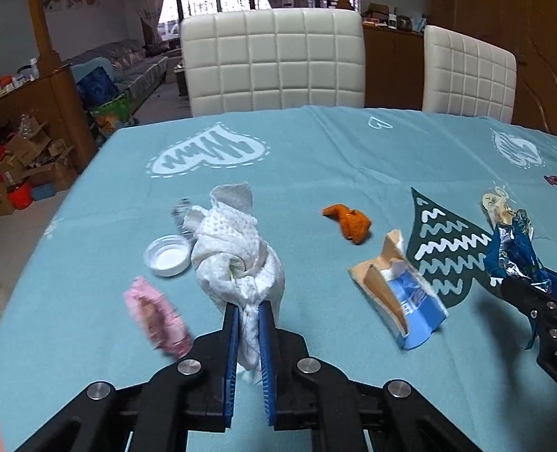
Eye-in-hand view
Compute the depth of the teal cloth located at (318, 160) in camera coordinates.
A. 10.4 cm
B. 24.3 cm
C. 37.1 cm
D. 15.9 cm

C

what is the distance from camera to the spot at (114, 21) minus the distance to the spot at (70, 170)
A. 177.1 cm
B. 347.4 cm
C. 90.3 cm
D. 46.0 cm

A

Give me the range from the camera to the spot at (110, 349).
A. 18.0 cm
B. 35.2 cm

A

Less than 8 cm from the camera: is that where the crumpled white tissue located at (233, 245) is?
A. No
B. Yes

A

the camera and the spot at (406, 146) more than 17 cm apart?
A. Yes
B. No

A

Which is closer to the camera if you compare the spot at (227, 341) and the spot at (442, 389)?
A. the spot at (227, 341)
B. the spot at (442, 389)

A

